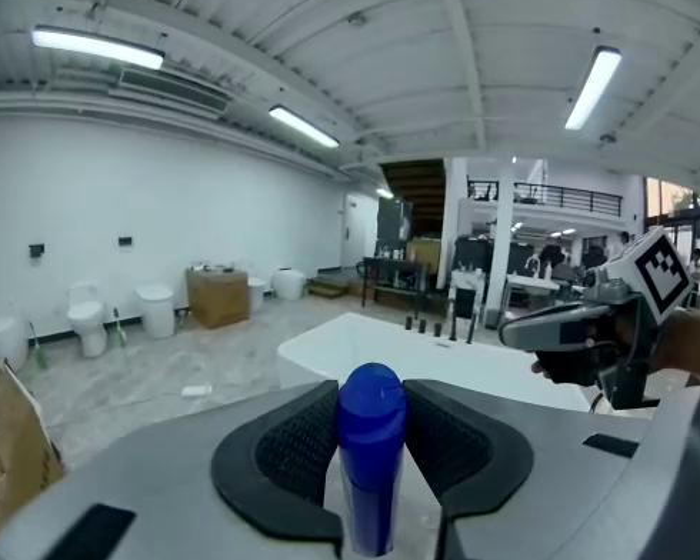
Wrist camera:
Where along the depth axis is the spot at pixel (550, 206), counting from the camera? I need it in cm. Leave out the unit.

606.9

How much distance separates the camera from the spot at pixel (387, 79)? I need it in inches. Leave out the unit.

70.6

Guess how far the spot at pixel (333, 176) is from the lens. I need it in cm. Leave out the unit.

446.4

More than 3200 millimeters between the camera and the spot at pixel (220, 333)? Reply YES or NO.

NO

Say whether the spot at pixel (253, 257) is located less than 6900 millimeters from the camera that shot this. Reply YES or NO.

YES

